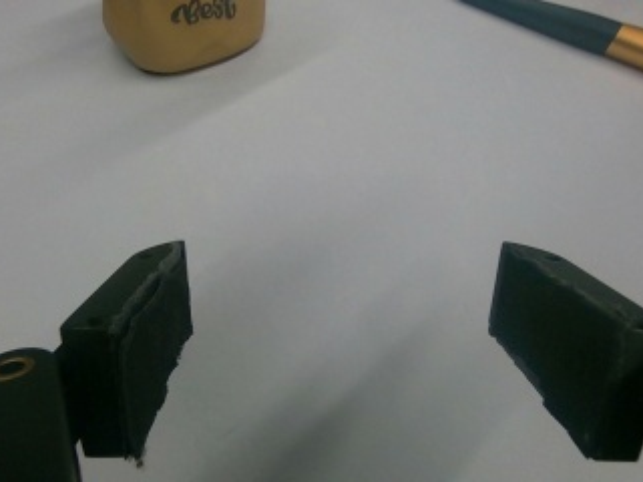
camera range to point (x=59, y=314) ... 6.1 in
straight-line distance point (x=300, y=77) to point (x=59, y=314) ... 6.5 in
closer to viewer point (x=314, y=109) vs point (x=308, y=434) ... Point (x=308, y=434)
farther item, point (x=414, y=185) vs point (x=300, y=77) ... Point (x=300, y=77)
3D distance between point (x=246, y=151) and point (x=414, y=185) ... 3.1 in
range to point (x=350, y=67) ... 9.6 in
